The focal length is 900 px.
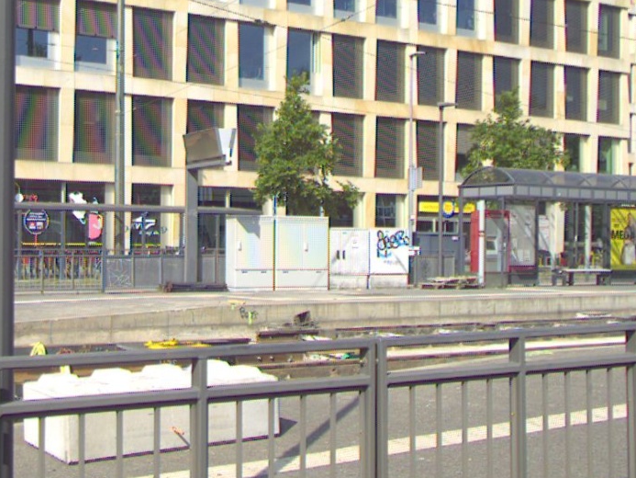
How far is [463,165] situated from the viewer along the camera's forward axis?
4256 cm

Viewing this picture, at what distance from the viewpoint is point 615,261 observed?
1123 inches

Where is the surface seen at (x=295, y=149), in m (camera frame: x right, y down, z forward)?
(-0.93, -3.38, 36.03)

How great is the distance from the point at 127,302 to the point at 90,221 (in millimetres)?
23300

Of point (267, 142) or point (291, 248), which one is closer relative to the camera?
point (291, 248)

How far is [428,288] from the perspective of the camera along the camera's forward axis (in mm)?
21306

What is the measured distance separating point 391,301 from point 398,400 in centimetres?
1016

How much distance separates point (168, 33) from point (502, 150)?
15.4 m

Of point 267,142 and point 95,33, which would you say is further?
point 95,33

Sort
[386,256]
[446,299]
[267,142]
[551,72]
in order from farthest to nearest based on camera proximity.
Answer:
1. [551,72]
2. [267,142]
3. [386,256]
4. [446,299]

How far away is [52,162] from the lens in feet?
119

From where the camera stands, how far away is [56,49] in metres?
36.4

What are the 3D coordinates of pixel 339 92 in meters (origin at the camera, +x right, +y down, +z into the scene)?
(0.93, -6.98, 45.81)

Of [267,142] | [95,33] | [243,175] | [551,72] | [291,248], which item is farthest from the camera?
[551,72]

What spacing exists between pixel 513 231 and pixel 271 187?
1156 centimetres

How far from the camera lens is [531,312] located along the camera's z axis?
20083 mm

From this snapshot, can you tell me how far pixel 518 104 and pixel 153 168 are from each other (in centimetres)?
2308

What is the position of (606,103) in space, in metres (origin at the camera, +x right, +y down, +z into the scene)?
(16.63, -7.75, 57.85)

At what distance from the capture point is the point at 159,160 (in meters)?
39.6

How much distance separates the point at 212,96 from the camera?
40859 mm

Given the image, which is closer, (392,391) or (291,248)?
(392,391)

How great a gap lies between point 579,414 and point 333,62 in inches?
1552

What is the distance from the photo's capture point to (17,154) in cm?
3560
